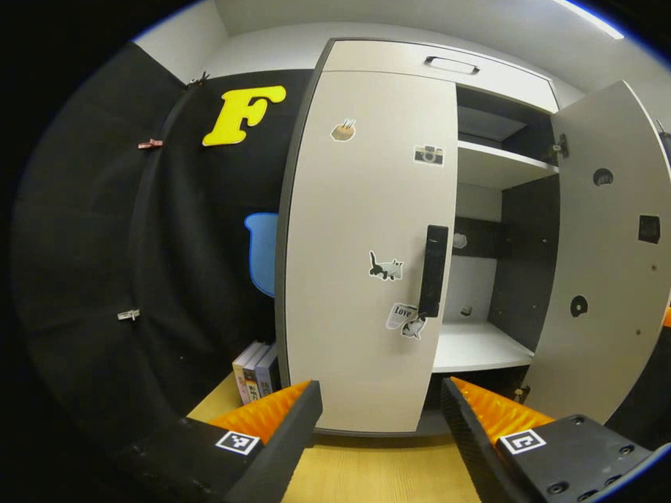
Point (x=589, y=328) and point (x=421, y=453) differ in depth, and the closer of them is point (x=589, y=328).
Seen from the camera, point (x=289, y=134) lies at a depth of 30 in.
From the viewpoint of this photo, point (x=401, y=270) is 14 in away.
Of point (x=260, y=430) and point (x=543, y=430), the one in front from the camera's view is point (x=543, y=430).
Measured in 3D, the distance from point (x=421, y=453) to point (x=589, y=328) is 20 in.
Straight-line distance, point (x=289, y=134) to point (x=401, y=270): 27 in.
